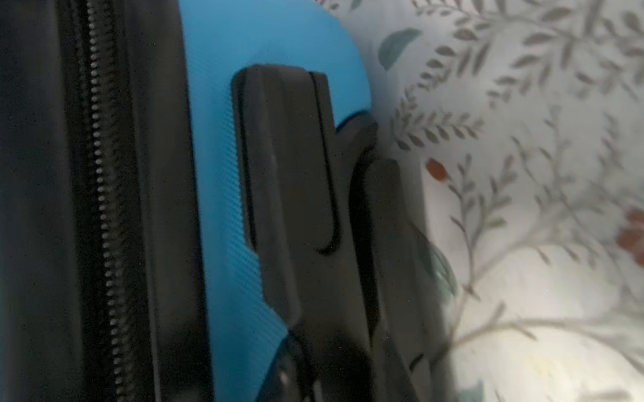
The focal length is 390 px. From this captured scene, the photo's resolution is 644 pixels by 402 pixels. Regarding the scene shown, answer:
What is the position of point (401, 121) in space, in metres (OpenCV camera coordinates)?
(0.031, -0.030, 0.150)

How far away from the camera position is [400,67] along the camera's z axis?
145mm

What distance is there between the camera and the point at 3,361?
7.3 centimetres

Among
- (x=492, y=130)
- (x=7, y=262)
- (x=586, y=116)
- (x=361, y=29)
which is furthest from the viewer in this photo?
(x=361, y=29)

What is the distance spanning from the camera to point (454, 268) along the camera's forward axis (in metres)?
0.14

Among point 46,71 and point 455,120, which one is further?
point 455,120

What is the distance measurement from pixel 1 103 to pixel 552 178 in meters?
0.13

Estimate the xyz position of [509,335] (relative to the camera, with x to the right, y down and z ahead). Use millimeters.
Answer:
(59, 39, 128)

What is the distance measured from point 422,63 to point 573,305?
0.09 m

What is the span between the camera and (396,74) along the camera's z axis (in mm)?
147

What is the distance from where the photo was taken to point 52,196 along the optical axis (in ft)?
0.25

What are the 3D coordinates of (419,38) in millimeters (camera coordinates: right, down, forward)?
(36, -57, 136)

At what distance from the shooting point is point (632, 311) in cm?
9.8

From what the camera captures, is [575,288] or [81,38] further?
[575,288]

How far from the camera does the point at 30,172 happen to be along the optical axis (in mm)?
75

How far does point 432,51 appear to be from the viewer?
0.434 ft

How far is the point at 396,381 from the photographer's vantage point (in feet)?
0.24

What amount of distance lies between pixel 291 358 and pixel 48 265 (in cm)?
4.7

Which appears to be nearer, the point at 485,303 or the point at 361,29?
the point at 485,303

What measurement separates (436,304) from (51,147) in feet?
0.42

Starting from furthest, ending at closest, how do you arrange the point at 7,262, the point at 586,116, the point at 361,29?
the point at 361,29 → the point at 586,116 → the point at 7,262

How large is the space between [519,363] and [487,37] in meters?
0.10
